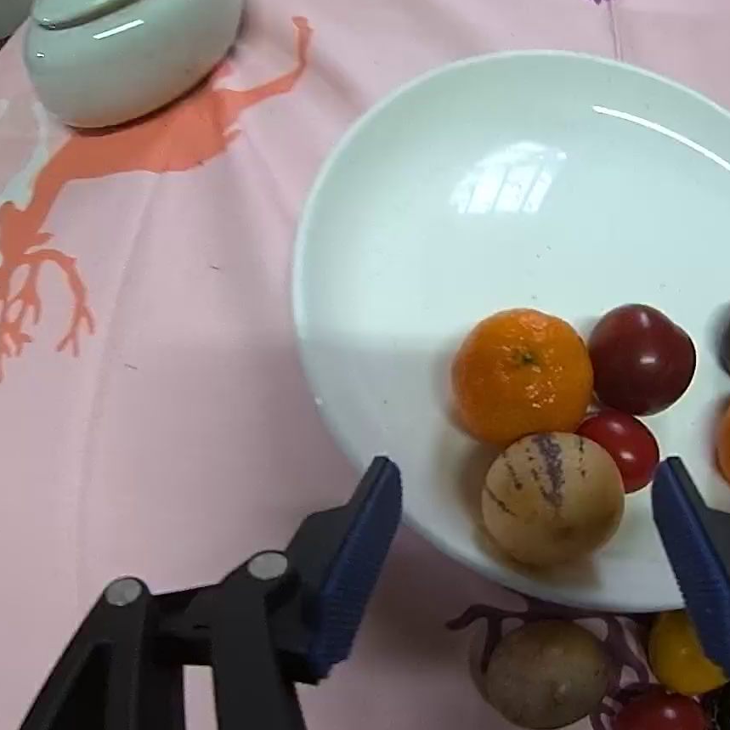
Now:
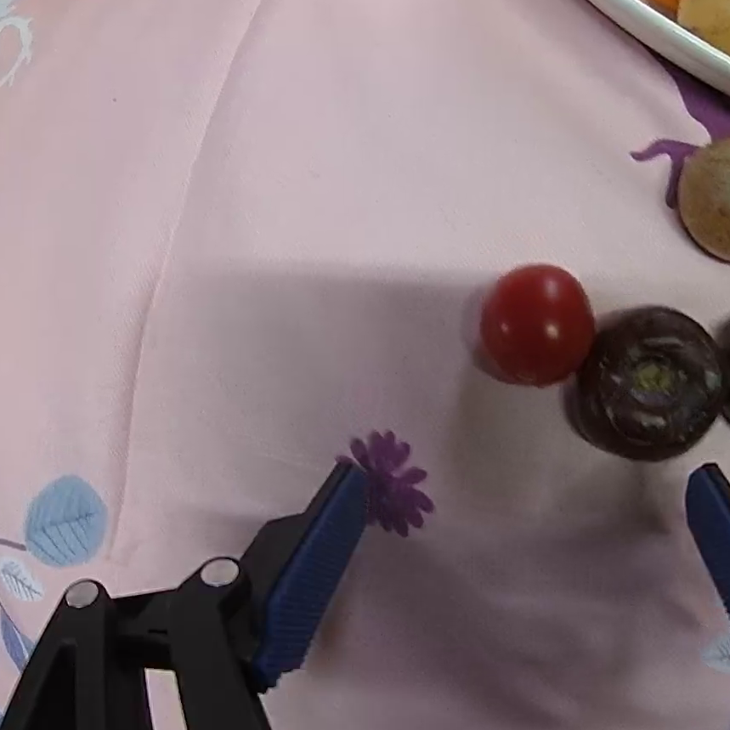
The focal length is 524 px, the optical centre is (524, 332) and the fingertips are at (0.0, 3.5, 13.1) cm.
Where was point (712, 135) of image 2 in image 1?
[529, 605]
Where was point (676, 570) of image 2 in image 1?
out of view
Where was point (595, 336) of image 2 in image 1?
out of view
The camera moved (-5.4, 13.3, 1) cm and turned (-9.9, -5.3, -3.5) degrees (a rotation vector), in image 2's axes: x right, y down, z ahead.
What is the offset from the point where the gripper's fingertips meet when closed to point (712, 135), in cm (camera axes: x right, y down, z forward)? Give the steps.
Match in image 1: (529, 605)
Lens distortion: too large to triangulate
Depth ≈ 16.7 cm
Right of the camera ≈ 6.7 cm
Down from the camera ≈ -7.0 cm
From the fingertips = (right, down, depth) - fingertips = (6.7, -7.0, 16.7) - (0.0, 3.5, 13.1) = (6.7, -10.5, 3.6) cm
Is that point where the fingertips would close? no
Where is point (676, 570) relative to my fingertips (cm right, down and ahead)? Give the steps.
Match in image 1: out of view, so can't triangulate
Depth ≈ 13.6 cm
Right of the camera ≈ 4.4 cm
Down from the camera ≈ 6.9 cm
From the fingertips = (right, down, depth) - fingertips = (4.4, 6.9, 13.6) - (0.0, 3.5, 13.1) = (4.4, 3.4, 0.5) cm
Is that point where the fingertips would close? no
